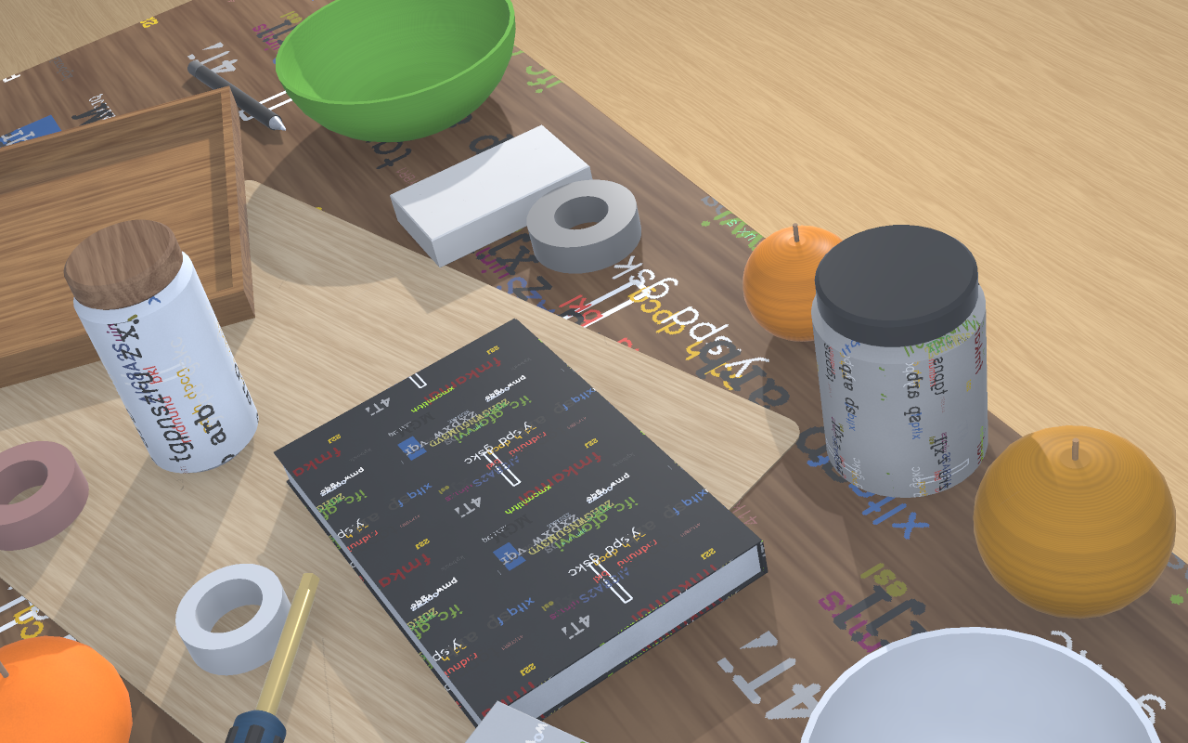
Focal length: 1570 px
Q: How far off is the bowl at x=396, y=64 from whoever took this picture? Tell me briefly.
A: About 109.2 centimetres.
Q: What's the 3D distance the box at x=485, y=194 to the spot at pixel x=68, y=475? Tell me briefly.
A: Roughly 28.8 centimetres in a straight line.
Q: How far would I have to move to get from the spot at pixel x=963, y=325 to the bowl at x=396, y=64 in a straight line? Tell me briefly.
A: My estimate is 55.2 centimetres.
